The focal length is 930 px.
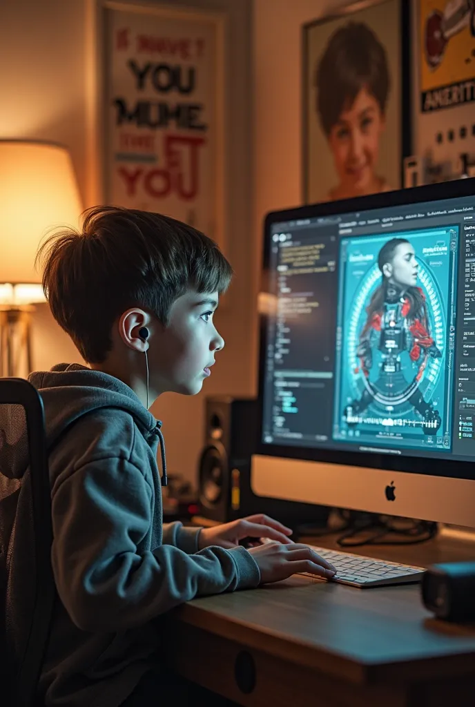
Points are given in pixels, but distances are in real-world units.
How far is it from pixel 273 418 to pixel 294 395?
7 cm

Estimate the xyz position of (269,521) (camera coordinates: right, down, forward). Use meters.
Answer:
(0.05, 0.27, 1.51)

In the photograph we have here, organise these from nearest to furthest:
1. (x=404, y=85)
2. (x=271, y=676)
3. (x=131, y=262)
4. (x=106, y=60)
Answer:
(x=271, y=676), (x=131, y=262), (x=404, y=85), (x=106, y=60)

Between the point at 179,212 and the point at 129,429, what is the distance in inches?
56.0

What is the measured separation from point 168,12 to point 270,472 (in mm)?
1423

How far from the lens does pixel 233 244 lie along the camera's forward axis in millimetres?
2631

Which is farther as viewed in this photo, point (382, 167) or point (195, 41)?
point (195, 41)

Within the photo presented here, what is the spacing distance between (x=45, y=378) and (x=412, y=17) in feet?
4.19

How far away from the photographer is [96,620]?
1.09m

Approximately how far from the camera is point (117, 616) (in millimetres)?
1100

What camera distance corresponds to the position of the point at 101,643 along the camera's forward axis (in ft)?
3.94

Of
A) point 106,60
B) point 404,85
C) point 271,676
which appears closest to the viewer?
point 271,676

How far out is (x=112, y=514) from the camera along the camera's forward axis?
3.67 feet

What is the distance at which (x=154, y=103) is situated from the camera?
2.53 m

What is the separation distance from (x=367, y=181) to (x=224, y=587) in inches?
50.2

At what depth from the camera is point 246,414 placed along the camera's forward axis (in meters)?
1.95

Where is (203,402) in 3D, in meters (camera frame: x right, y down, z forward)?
(-0.10, 0.14, 2.60)

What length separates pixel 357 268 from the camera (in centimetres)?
158

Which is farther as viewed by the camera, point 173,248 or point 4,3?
point 4,3

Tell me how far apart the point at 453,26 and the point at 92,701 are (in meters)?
1.49

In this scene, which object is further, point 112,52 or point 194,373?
point 112,52

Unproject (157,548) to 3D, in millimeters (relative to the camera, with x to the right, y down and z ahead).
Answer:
(-102, 250, 1188)

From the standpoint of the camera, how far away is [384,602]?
1.16m
